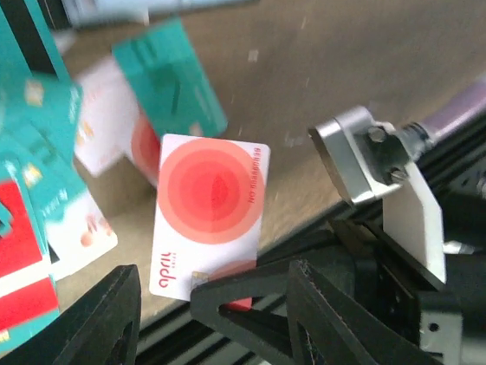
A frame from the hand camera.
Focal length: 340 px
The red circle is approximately five centimetres in width.
